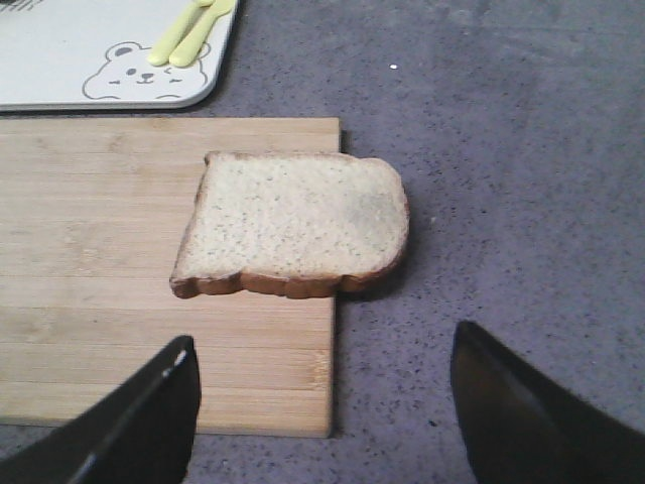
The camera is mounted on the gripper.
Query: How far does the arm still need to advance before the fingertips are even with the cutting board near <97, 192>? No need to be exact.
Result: 25 cm in the pointing direction.
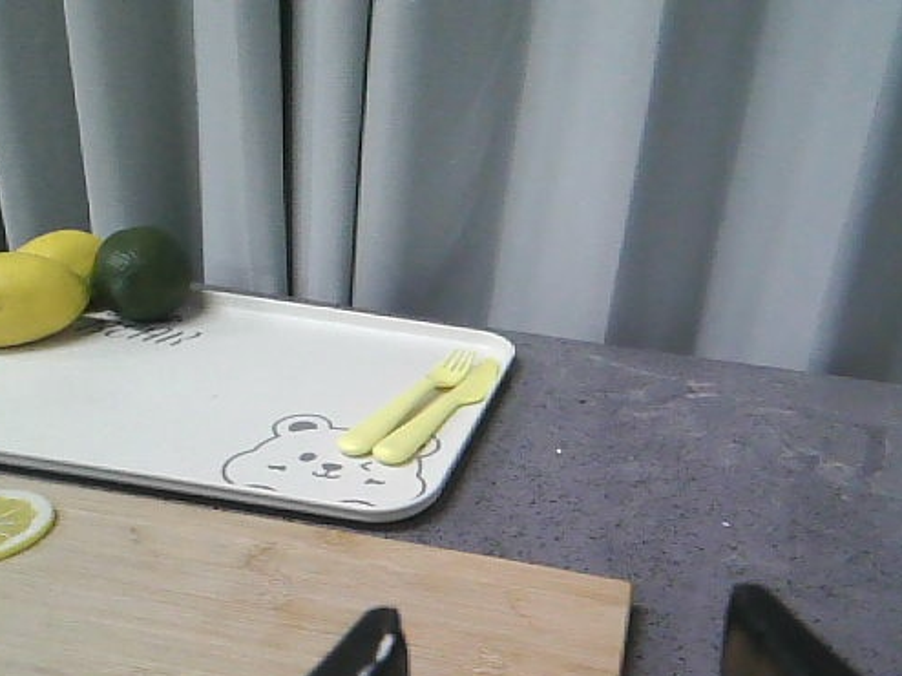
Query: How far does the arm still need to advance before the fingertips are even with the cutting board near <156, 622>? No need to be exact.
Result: 22 cm in the pointing direction.
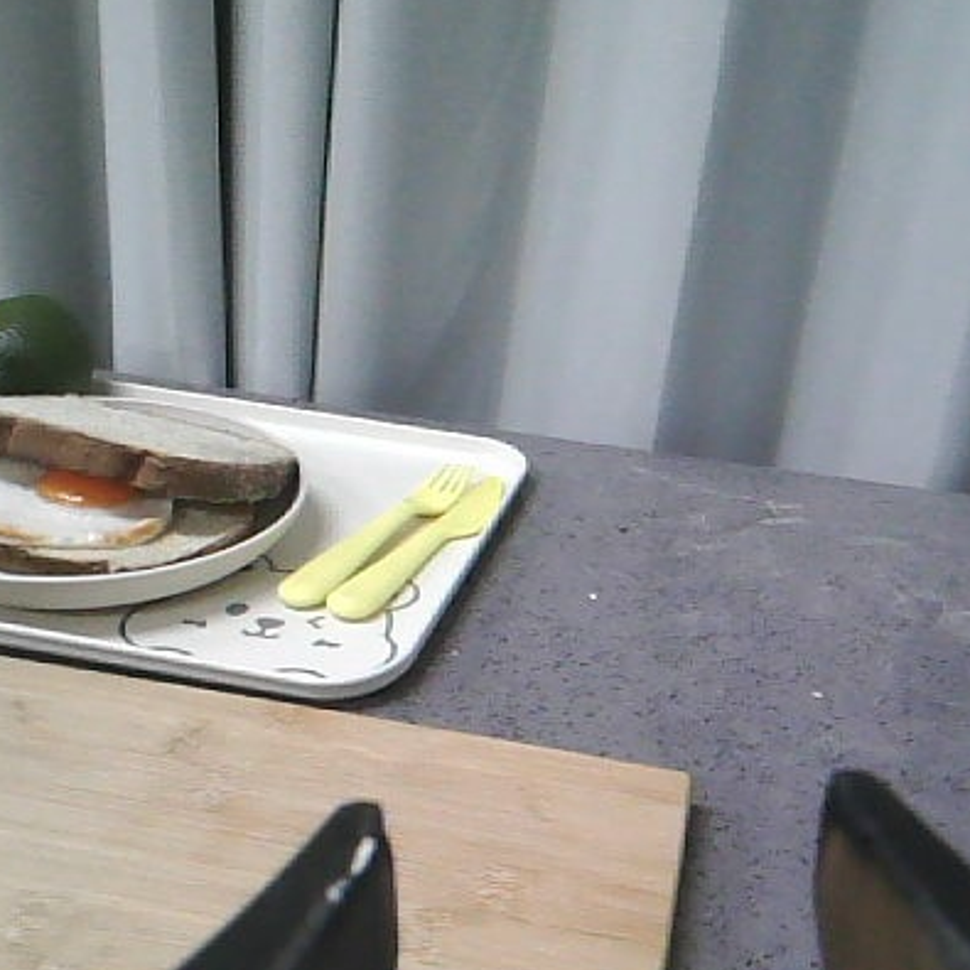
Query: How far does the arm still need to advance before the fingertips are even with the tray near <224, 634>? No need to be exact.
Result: 36 cm in the pointing direction.
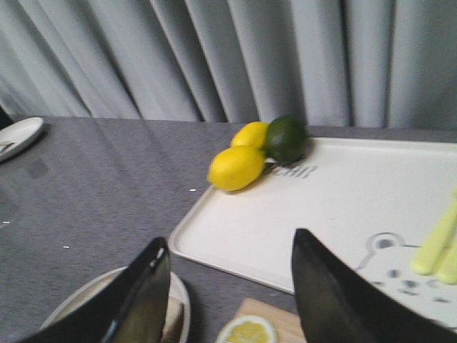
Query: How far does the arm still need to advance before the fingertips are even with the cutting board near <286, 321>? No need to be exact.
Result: 17 cm in the pointing direction.
